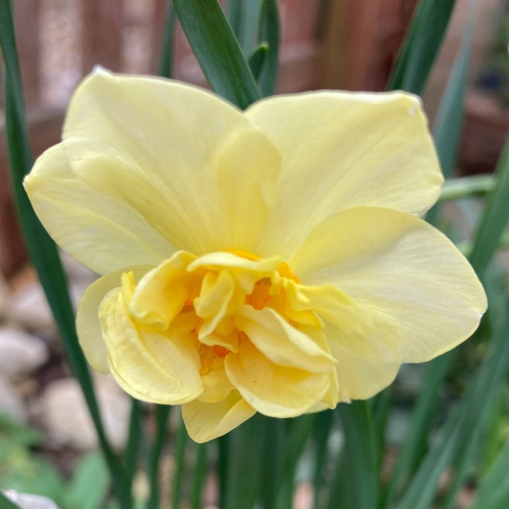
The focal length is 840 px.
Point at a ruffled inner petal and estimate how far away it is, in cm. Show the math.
Position in the image: (273, 383)
Endpoints: (224, 364), (321, 400)
Size in the image = √((321 - 224)² + (400 - 364)²) = 103 px
Physical size ≈ 1.8 cm
Distance = focal length · physical size / size in the image = 840 · 1.8 / 103 = 14.7 cm
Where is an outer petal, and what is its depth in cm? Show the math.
Position in the image: (172, 159)
Endpoints: (72, 100), (266, 214)
Size in the image = √((266 - 72)² + (214 - 100)²) = 225 px
Physical size ≈ 3.8 cm
Distance = focal length · physical size / size in the image = 840 · 3.8 / 225 = 14.2 cm
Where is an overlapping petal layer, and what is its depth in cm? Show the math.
Position in the image: (253, 244)
Endpoints: (26, 183), (484, 305)
Size in the image = √((484 - 26)² + (305 - 183)²) = 474 px
Physical size ≈ 8.2 cm
Distance = focal length · physical size / size in the image = 840 · 8.2 / 474 = 14.5 cm
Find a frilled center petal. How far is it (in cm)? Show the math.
Position in the image: (221, 334)
Endpoints: (99, 313), (335, 360)
Size in the image = √((335 - 99)² + (360 - 313)²) = 241 px
Physical size ≈ 4.1 cm
Distance = focal length · physical size / size in the image = 840 · 4.1 / 241 = 14.3 cm
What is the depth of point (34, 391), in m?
0.649
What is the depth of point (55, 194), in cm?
14.8
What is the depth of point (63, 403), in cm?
60.5
